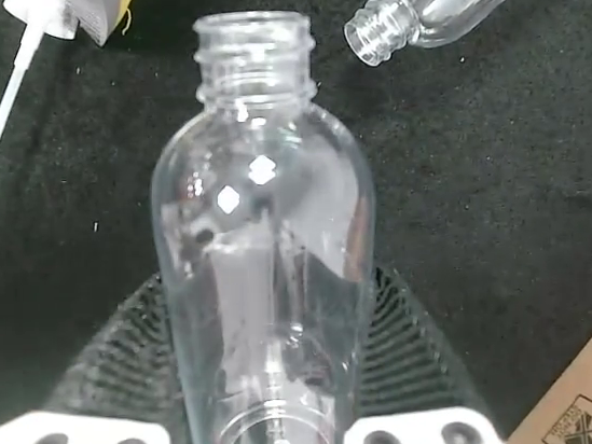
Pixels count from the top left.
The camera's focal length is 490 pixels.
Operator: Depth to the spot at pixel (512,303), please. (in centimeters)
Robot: 20.0 centimeters
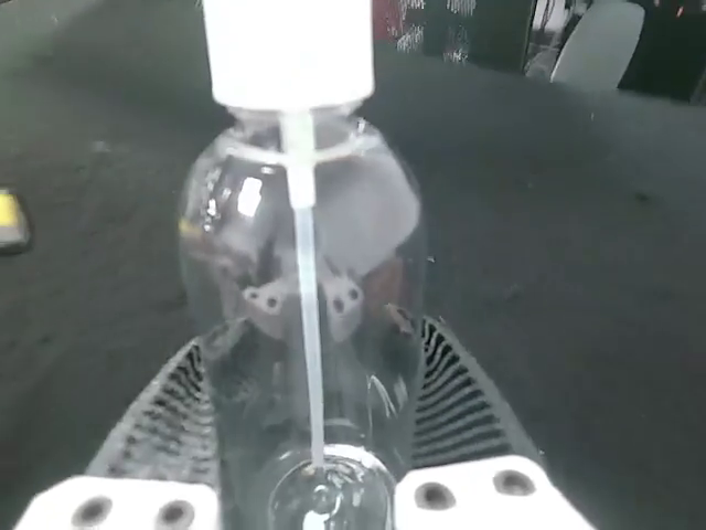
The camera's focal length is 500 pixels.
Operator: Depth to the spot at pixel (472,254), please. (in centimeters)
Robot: 25.2 centimeters
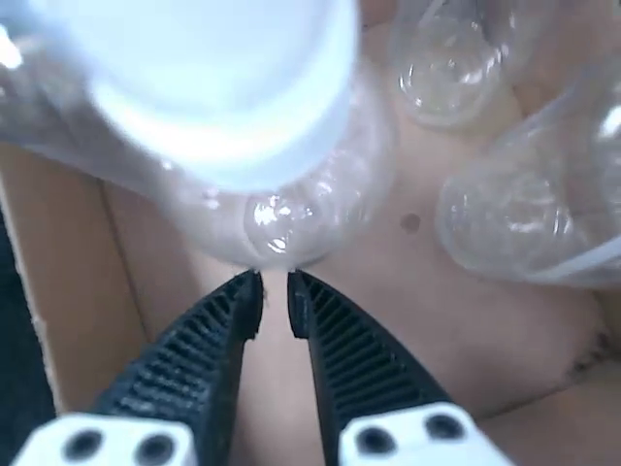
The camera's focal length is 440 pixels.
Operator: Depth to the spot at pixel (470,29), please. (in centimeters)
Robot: 15.1 centimeters
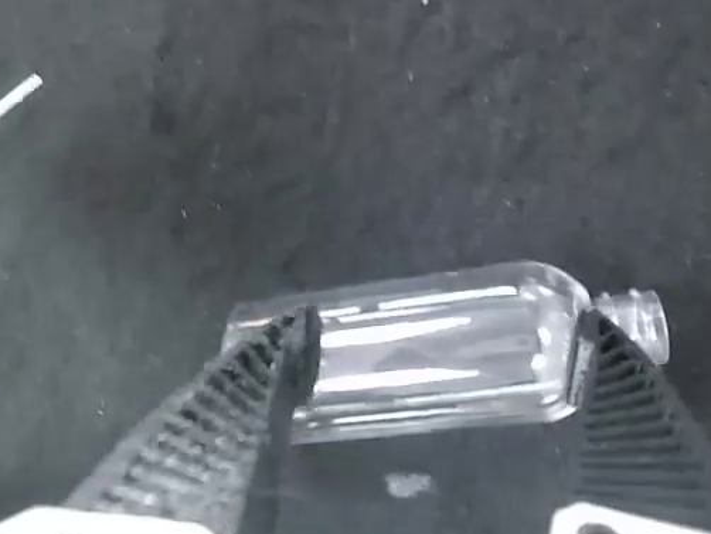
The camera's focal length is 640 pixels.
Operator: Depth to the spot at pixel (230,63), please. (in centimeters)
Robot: 22.7 centimeters
